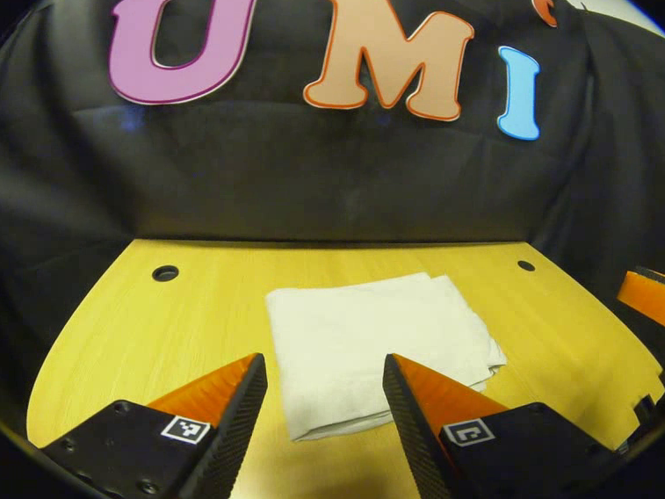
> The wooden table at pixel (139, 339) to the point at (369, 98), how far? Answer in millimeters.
roughly 569 millimeters
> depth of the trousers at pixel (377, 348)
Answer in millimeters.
roughly 348 millimeters
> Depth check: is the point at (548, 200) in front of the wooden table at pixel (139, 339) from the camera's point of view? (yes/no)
no
